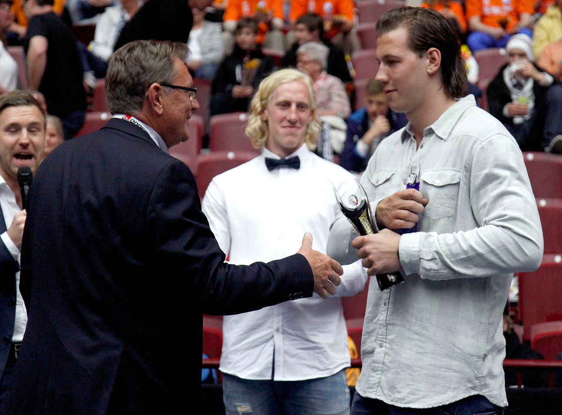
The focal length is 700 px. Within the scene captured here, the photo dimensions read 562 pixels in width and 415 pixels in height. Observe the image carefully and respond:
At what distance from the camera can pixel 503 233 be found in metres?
1.64

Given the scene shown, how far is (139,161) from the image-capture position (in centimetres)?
180

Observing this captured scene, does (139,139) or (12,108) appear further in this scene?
(12,108)

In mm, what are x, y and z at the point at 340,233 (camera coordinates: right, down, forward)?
(179, 78, 2089)

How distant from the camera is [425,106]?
6.32 feet

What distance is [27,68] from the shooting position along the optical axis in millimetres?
5402

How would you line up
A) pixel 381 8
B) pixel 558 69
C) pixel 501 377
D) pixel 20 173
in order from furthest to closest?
pixel 381 8
pixel 558 69
pixel 20 173
pixel 501 377

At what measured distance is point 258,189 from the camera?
273 cm

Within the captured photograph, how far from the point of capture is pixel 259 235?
2643 millimetres

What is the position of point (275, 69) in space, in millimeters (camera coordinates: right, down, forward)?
(-50, -1270, 6432)

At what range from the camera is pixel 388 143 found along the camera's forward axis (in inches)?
84.6

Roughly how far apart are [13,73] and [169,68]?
13.4 ft

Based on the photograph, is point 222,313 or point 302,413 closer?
point 222,313

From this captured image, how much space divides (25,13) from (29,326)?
4.40m

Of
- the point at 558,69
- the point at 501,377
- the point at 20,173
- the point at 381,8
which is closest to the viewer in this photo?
the point at 501,377

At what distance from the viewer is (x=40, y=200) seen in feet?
6.18

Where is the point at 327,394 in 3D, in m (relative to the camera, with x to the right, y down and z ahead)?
(0.17, 0.68, 2.52)

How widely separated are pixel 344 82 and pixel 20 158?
463cm

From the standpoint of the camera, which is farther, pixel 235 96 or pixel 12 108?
pixel 235 96

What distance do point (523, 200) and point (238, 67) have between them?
5.24 metres

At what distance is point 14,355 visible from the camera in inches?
92.9

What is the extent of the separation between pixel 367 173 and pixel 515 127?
151 inches

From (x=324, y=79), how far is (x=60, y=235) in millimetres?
4502
